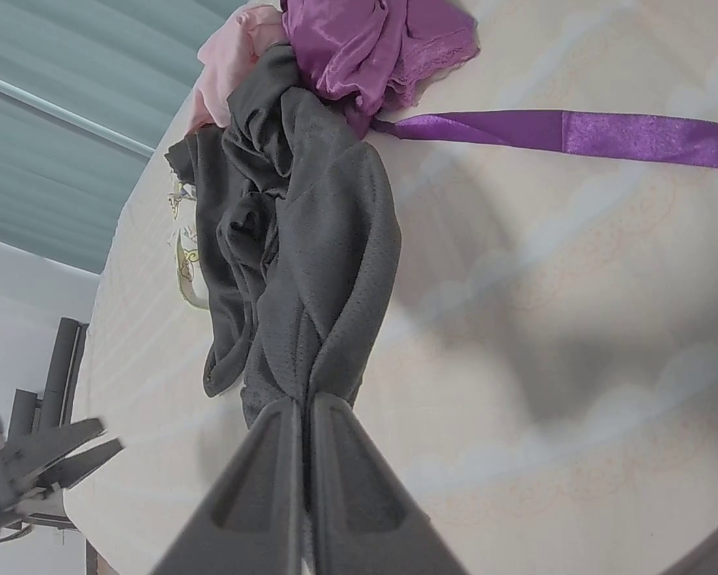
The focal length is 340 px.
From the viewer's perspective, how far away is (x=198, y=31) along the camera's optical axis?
1.088 m

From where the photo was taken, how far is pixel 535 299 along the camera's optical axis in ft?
0.464

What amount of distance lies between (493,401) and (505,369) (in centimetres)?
1.4

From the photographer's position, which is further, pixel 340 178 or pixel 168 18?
pixel 168 18

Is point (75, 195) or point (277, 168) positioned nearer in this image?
point (277, 168)

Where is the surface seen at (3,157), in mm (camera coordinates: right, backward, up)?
(-2114, -1223, 695)

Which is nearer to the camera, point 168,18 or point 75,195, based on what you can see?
point 168,18

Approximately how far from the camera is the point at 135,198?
1.177 m

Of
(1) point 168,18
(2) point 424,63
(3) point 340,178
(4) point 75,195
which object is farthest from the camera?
(4) point 75,195

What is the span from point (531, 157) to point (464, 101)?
6.2cm

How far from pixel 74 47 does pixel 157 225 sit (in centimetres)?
123.1

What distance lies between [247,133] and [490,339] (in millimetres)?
237

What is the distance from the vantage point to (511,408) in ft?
0.452

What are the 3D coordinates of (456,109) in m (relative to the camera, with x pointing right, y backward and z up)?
(0.064, -0.189, 0.106)

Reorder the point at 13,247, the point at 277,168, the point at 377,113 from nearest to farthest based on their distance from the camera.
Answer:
the point at 377,113 → the point at 277,168 → the point at 13,247

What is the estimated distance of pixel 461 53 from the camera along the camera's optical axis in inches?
7.24

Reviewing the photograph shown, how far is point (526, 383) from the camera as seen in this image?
0.447 feet

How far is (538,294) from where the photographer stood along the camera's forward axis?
0.462ft

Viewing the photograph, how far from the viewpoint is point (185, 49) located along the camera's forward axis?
113.8cm

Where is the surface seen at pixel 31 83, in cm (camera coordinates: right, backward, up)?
(-158.8, -96.5, 94.8)

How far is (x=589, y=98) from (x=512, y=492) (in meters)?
0.175

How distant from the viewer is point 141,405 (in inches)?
18.12

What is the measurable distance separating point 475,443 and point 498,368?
3.4 cm
